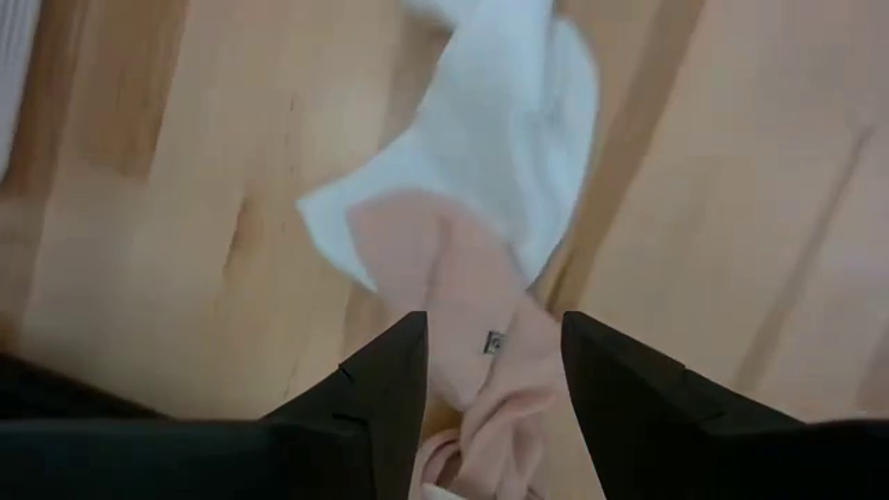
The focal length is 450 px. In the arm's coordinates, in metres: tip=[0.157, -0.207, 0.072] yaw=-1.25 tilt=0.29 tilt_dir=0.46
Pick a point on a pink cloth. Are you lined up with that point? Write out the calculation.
Pink cloth: pixel (478, 346)
Spot straight below the gripper: (482, 294)
Offset right in the image ≈ -0.002 m
Offset up in the image ≈ -0.021 m
Image right, in the arm's axes = (cos(yaw), sin(yaw)) = (cos(-1.25), sin(-1.25)) = (0.315, -0.949)
Image up, in the arm's axes = (-sin(yaw), cos(yaw)) = (0.949, 0.315)
Move = offset right × image right + offset up × image up = -0.002 × (0.315, -0.949) + (-0.021) × (0.949, 0.315) = (-0.021, -0.005) m
Goal = tip + move = (0.157, -0.207) + (-0.021, -0.005) = (0.136, -0.212) m
Length of the move = √((-0.021)² + (-0.005)²) = 0.022 m
Lined up (within 0.02 m)? 0.022 ≥ 0.02, so no
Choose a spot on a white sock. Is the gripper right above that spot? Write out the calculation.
White sock: pixel (514, 125)
Spot straight below the gripper: (482, 294)
Offset right in the image ≈ 0.011 m
Offset up in the image ≈ 0.061 m
Image right, in the arm's axes = (cos(yaw), sin(yaw)) = (cos(-1.25), sin(-1.25)) = (0.315, -0.949)
Image up, in the arm's axes = (-sin(yaw), cos(yaw)) = (0.949, 0.315)
Move = offset right × image right + offset up × image up = 0.011 × (0.315, -0.949) + 0.061 × (0.949, 0.315) = (0.061, 0.009) m
Goal = tip + move = (0.157, -0.207) + (0.061, 0.009) = (0.218, -0.198) m
Length of the move = √(0.061² + 0.009²) = 0.062 m
Lined up (within 0.02 m)? 0.062 ≥ 0.02, so no
